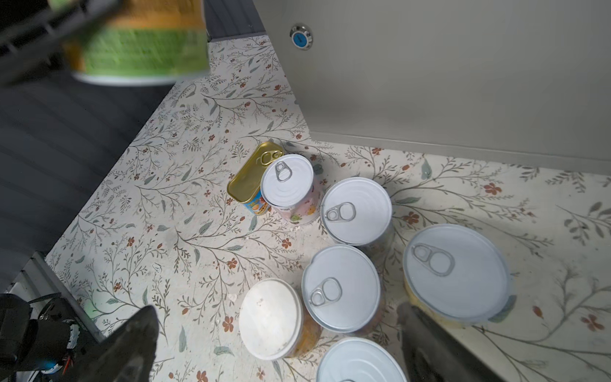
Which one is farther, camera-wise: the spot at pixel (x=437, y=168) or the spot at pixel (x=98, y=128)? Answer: The spot at pixel (x=98, y=128) is deeper.
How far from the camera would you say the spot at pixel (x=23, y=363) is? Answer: Depth: 316 mm.
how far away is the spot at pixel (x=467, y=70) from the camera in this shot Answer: 233 mm from the camera.
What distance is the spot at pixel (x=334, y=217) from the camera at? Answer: The depth is 281 mm.
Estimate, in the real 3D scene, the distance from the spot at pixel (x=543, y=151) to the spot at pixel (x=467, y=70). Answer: Roughly 127 mm in a straight line.
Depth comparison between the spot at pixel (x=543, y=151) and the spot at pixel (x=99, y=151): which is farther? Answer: Farther: the spot at pixel (x=99, y=151)
